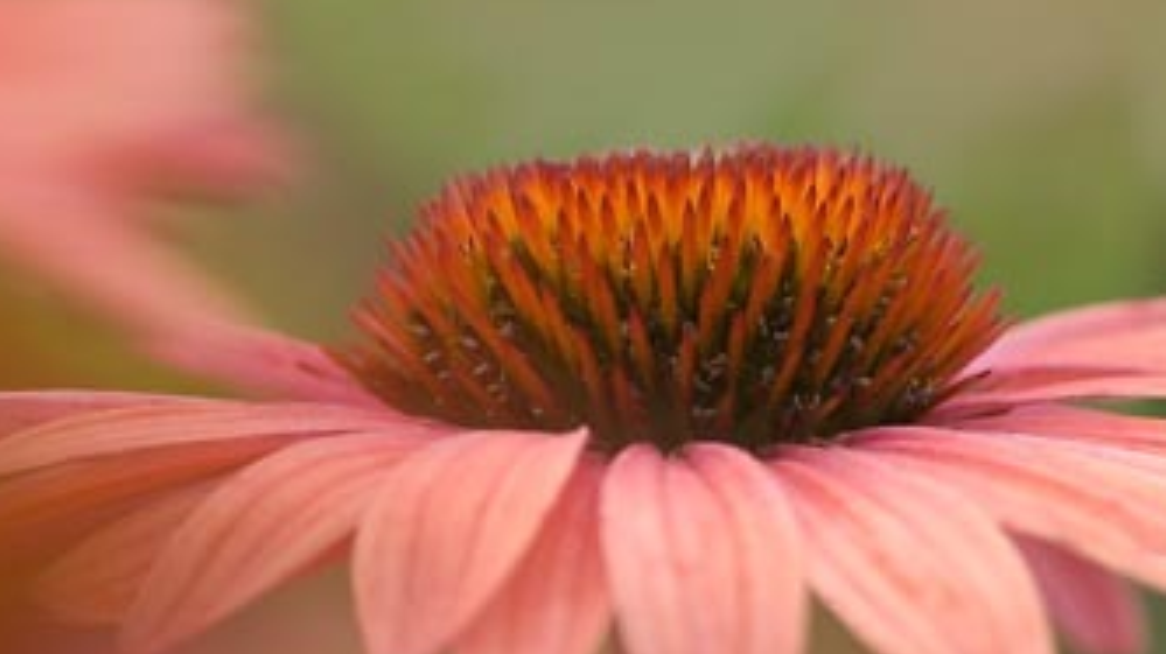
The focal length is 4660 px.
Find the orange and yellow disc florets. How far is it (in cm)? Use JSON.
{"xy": [674, 302], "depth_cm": 27.3}
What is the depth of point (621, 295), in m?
0.28
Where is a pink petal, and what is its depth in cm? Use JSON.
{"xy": [155, 431], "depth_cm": 22.8}
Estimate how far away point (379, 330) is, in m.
0.28
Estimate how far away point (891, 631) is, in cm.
20.8
